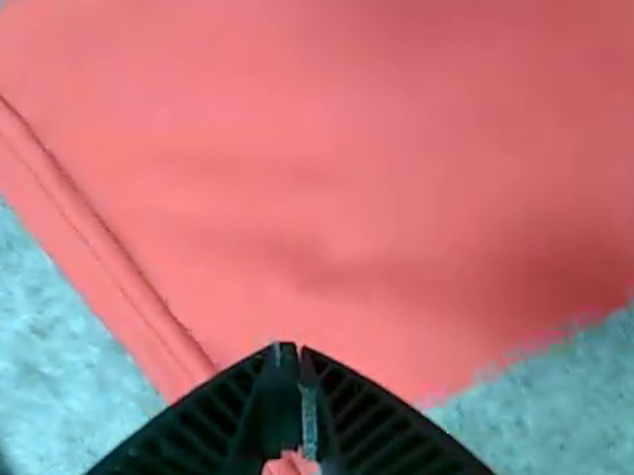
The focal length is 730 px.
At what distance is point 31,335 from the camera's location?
21.5 cm

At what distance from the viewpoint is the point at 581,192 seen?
20.0 centimetres

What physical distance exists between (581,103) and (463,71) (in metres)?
0.033

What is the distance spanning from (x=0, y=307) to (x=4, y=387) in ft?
0.086

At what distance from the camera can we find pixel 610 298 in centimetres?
21.0

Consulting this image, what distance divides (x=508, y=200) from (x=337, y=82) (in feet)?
0.188

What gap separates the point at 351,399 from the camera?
116mm

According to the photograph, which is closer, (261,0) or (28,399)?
(261,0)

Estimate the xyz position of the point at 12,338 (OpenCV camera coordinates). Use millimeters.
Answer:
(-90, 30, 216)

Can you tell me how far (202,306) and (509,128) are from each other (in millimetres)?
100

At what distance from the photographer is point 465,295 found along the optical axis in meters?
0.210

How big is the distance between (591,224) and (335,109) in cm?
7.8

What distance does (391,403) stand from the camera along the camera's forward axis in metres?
0.111

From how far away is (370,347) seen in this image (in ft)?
0.708

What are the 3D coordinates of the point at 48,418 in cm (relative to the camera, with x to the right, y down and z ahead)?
(-8.2, 5.5, 22.5)

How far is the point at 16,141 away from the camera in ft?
0.653

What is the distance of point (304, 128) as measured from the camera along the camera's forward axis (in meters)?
0.195

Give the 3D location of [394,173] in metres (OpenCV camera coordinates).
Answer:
(0.021, -0.018, 0.199)

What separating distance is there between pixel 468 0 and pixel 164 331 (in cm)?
12.4
